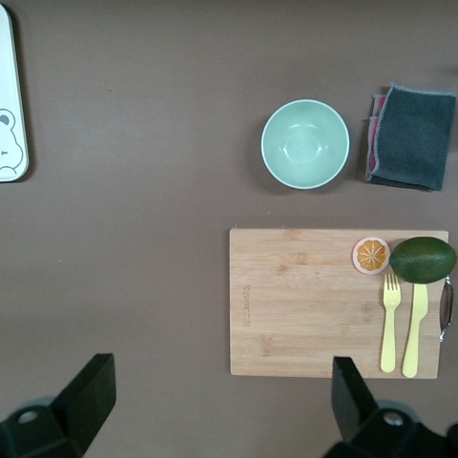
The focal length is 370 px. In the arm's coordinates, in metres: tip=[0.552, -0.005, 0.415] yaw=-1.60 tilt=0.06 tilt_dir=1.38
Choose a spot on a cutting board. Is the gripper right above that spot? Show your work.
Cutting board: at (304, 309)
Where the gripper would land: (257, 241)
Gap right in the image ≈ 0.073 m
Gap up in the image ≈ -0.108 m
Image right, in the arm's axes = (cos(yaw), sin(yaw)) = (cos(-1.60), sin(-1.60)) = (-0.029, -1.000)
Image up, in the arm's axes = (-sin(yaw), cos(yaw)) = (1.000, -0.029)
Move = gap right * image right + gap up * image up = 0.073 * (-0.029, -1.000) + (-0.108) * (1.000, -0.029) = (-0.110, -0.070) m
New position = tip + move = (0.552, -0.005) + (-0.110, -0.070) = (0.442, -0.075) m
Distance to move = sqrt((-0.110)^2 + (-0.070)^2) = 0.130 m
Lined up (within 0.02 m)? 0.130 >= 0.02, so no
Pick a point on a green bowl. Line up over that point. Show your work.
Green bowl: at (304, 135)
Where the gripper would land: (257, 241)
Gap right in the image ≈ 0.071 m
Gap up in the image ≈ 0.155 m
Image right, in the arm's axes = (cos(yaw), sin(yaw)) = (cos(-1.60), sin(-1.60)) = (-0.029, -1.000)
Image up, in the arm's axes = (-sin(yaw), cos(yaw)) = (1.000, -0.029)
Move = gap right * image right + gap up * image up = 0.071 * (-0.029, -1.000) + 0.155 * (1.000, -0.029) = (0.153, -0.075) m
New position = tip + move = (0.552, -0.005) + (0.153, -0.075) = (0.705, -0.080) m
Distance to move = sqrt(0.153^2 + (-0.075)^2) = 0.170 m
Lined up to begin with (within 0.02 m)? 0.170 >= 0.02, so no
